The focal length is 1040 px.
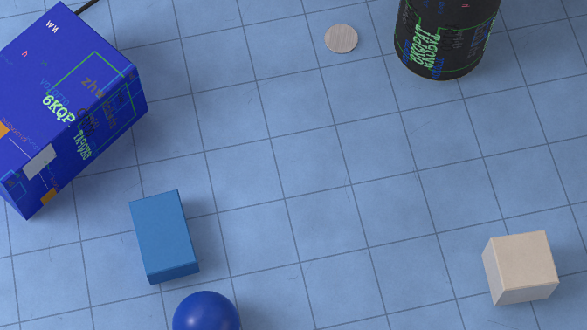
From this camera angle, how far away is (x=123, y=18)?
0.77 m

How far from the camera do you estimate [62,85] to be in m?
0.68

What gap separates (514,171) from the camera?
2.370 ft

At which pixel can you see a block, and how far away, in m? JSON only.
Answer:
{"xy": [163, 237], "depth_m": 0.678}

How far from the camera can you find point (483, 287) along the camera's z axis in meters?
0.69

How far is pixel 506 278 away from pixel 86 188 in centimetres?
28.8

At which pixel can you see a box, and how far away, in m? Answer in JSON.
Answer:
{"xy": [42, 109], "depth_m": 0.669}

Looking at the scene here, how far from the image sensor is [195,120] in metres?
0.74

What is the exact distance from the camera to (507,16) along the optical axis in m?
0.77

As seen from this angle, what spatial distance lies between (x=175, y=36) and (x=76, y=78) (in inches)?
4.35

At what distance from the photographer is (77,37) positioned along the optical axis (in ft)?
2.26

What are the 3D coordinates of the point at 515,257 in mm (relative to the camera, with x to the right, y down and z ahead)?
(140, 58, 659)

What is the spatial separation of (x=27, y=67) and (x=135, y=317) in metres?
0.18

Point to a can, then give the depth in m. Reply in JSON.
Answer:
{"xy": [450, 6], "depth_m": 0.658}

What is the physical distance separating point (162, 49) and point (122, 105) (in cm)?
7.6

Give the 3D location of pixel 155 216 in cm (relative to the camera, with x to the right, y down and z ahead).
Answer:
(-9.0, 3.4, 68.4)

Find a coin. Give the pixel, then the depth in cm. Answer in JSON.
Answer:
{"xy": [341, 38], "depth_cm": 76.3}

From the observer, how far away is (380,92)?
2.452ft
